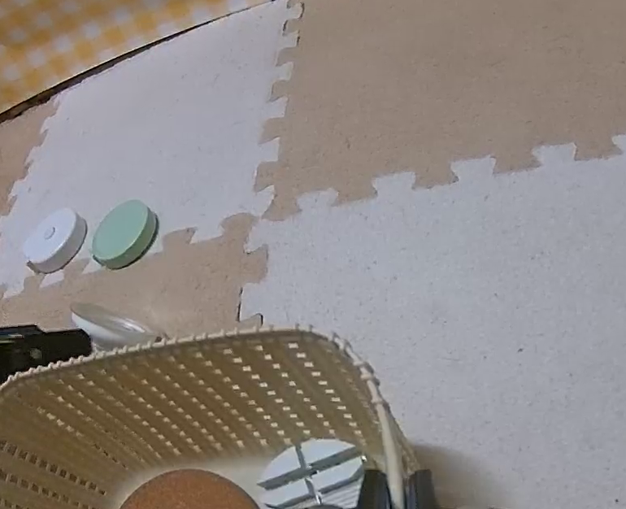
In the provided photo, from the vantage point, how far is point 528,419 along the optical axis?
0.240 meters

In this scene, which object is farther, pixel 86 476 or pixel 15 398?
pixel 86 476

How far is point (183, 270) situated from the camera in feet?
1.237

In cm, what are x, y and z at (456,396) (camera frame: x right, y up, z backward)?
(6.3, -6.3, -25.9)

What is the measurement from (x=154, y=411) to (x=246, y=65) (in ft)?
1.145

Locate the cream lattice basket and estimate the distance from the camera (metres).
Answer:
(145,404), 0.228 metres

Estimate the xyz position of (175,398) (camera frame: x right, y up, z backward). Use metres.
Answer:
(-0.053, -0.053, -0.222)

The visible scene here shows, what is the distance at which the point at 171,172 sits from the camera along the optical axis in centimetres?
44.7

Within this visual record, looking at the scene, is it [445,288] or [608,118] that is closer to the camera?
[445,288]

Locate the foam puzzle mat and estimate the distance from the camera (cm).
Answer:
(552, 339), 25.7 cm

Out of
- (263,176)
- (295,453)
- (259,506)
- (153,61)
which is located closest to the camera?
(295,453)

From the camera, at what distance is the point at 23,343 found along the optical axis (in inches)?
10.11

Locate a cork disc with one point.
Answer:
(178, 506)

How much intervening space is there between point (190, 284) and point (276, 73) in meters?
0.201

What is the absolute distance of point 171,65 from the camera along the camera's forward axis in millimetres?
559

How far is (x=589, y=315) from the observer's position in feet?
0.842

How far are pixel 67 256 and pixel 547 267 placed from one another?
33.6 centimetres

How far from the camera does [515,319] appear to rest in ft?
0.886

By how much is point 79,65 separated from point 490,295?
1.763 feet

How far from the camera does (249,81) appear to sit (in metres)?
0.483
